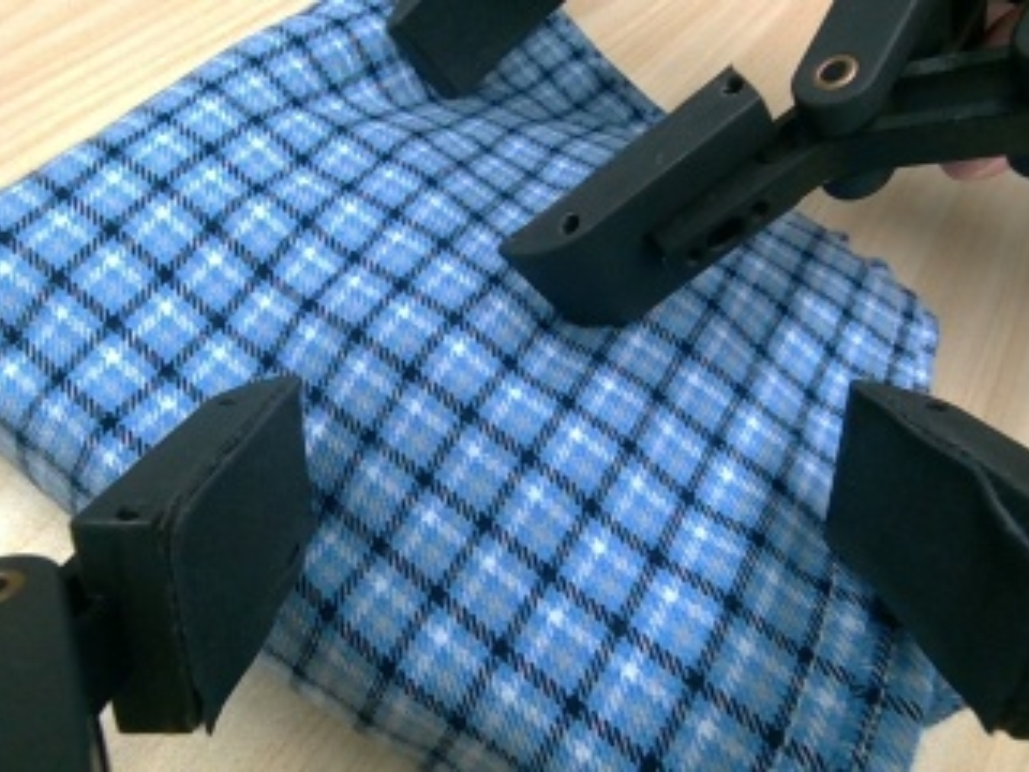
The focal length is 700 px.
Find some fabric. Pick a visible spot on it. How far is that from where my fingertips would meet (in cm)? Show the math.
Where the fingertips would meet: at (570, 432), depth: about 11.4 cm
Fabric: at (573, 606), depth: about 9.1 cm
Forward = object depth - fingertip depth = 9.1 - 11.4 = -2.3 cm
Right of the fingertips: about -0.1 cm
Down from the fingertips: about 2.1 cm
Straight-line distance = sqrt(forward^2 + right^2 + down^2) = sqrt((-2.3)^2 + (-0.1)^2 + 2.1^2) = 3.1 cm
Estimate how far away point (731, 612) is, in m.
0.093
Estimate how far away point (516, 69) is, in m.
0.161
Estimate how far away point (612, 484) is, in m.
0.098
